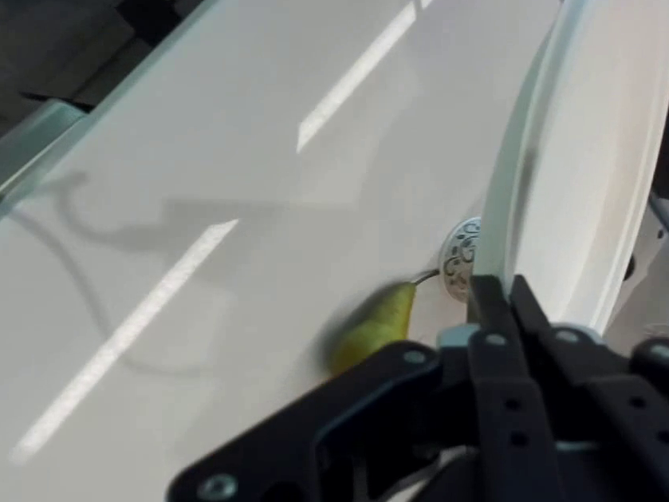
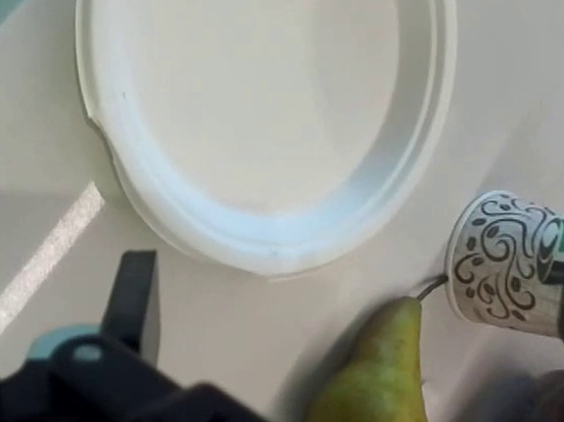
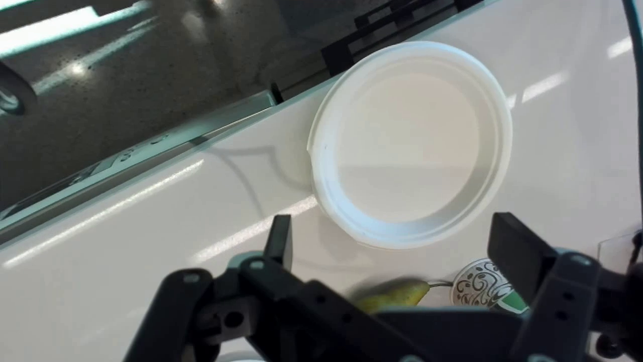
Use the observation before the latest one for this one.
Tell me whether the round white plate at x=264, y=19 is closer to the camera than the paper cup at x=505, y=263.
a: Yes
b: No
a

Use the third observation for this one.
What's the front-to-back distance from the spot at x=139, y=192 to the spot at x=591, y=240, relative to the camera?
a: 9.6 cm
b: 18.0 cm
a

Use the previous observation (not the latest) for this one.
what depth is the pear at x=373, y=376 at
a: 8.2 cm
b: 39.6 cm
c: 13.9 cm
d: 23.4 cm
b

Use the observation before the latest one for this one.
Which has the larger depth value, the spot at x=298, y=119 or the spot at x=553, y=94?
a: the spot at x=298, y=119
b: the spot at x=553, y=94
b

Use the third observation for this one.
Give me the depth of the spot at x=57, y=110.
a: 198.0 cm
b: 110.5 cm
b

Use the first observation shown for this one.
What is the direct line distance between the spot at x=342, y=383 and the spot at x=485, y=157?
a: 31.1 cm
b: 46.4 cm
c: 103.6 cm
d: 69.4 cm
b

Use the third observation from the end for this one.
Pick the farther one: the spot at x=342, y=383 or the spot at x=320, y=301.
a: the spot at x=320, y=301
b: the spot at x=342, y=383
a

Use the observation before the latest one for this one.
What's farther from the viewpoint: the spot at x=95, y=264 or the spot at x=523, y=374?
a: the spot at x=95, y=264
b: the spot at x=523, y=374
b

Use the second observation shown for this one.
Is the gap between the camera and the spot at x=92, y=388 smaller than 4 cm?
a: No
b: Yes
a

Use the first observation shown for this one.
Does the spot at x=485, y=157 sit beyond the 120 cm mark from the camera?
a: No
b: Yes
a

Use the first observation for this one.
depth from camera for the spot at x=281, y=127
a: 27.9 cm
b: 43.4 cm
b

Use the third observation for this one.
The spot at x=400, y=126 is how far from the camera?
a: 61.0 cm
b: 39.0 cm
b

